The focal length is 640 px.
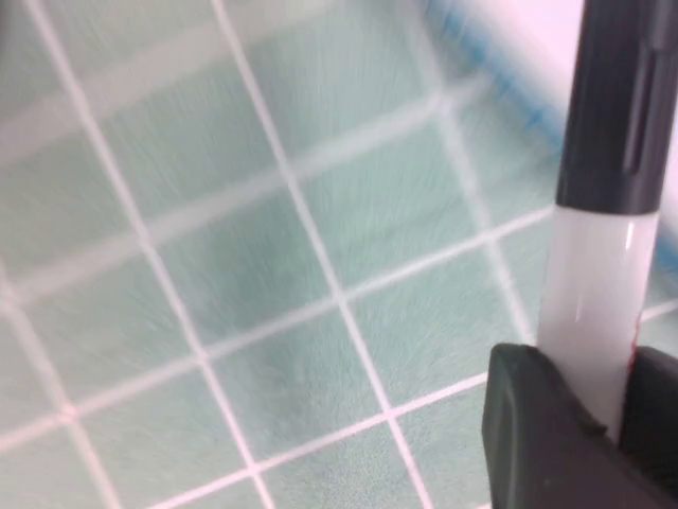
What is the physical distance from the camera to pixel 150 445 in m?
0.210

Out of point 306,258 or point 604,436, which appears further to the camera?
point 306,258

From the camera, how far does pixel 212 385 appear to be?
20.6cm

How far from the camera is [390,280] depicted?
0.197 metres

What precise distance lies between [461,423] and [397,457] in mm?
23

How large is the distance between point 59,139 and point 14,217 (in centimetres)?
2.8

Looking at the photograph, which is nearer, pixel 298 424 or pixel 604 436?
pixel 604 436

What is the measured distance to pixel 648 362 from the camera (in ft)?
0.350

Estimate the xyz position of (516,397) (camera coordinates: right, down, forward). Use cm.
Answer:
(2.5, 2.0, 9.4)

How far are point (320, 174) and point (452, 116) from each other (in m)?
0.042

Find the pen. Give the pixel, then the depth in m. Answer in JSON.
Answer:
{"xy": [592, 306], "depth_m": 0.099}

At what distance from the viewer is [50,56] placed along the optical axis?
20.0 centimetres

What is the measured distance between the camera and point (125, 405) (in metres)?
0.208

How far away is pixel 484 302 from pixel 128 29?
13.4 centimetres

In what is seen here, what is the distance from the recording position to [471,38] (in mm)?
187

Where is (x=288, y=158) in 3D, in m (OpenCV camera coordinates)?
(-0.016, -0.030, 0.192)

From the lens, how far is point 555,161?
19.0 cm
